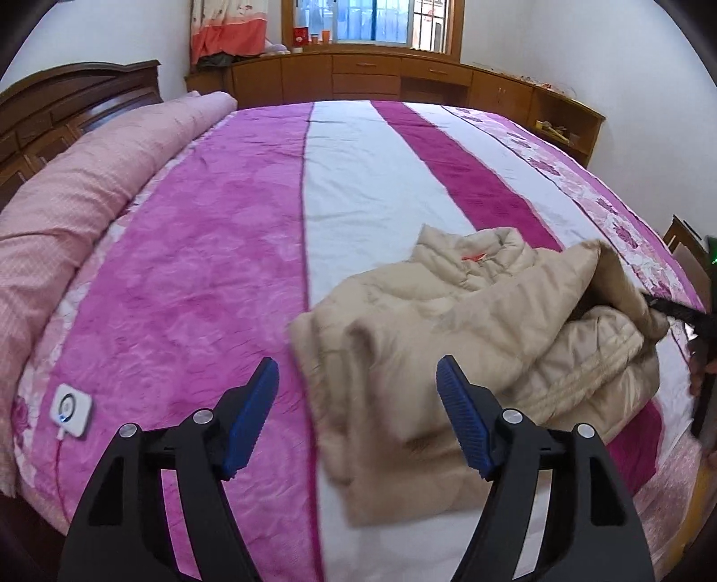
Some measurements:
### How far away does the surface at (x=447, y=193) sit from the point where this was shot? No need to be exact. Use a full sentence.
Along the camera's viewing axis, the surface at (x=447, y=193) is 503 millimeters out.

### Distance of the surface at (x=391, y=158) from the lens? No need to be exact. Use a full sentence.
The scene depth at the surface at (x=391, y=158) is 609 millimeters.

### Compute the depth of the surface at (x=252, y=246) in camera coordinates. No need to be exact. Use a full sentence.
Measured from the camera, the surface at (x=252, y=246) is 394 millimeters away.

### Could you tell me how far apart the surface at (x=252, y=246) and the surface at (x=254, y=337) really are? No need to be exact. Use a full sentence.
The 3D distance between the surface at (x=252, y=246) and the surface at (x=254, y=337) comes to 164 millimeters.

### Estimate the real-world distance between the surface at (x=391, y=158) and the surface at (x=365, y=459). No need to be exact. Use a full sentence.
Measured in 3D, the distance from the surface at (x=391, y=158) to the surface at (x=365, y=459) is 629 millimeters.

